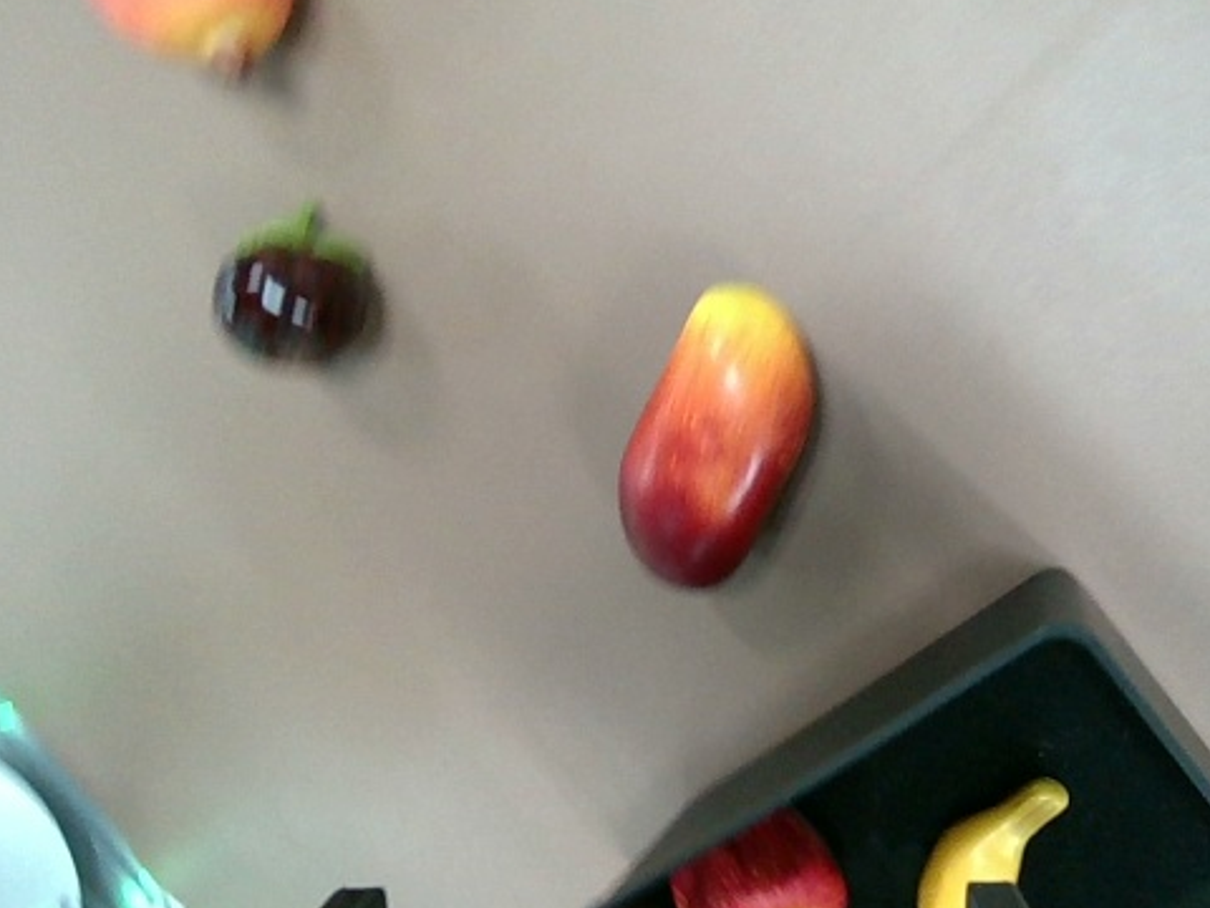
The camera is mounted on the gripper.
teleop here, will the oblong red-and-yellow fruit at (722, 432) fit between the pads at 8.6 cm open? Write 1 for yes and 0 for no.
1

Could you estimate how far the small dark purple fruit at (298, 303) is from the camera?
around 41.4 cm

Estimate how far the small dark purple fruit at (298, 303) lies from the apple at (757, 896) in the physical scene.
around 31.6 cm

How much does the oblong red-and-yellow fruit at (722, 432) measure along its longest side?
around 11.4 cm

